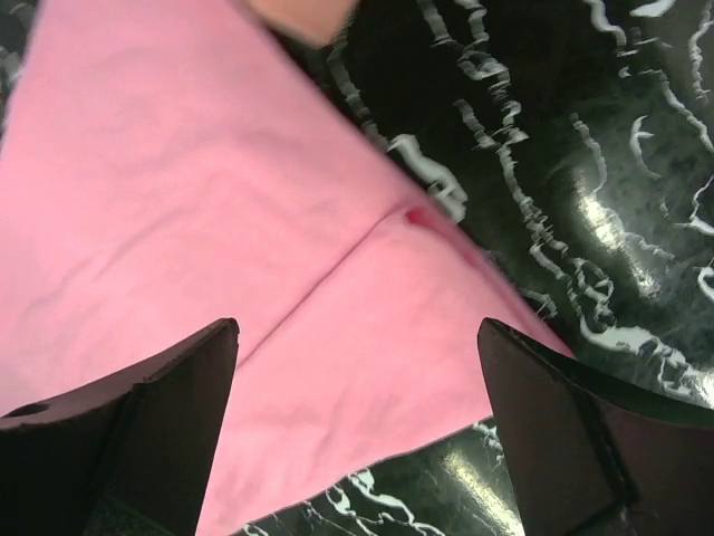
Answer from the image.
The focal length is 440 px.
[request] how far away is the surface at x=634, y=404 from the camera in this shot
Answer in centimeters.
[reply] 7.6
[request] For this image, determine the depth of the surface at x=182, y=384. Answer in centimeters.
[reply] 10.3
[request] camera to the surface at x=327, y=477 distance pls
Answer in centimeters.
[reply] 34.8
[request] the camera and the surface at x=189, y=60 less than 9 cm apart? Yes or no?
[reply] no
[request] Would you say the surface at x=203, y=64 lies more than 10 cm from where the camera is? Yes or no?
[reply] yes
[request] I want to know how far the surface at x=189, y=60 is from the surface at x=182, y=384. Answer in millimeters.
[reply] 191
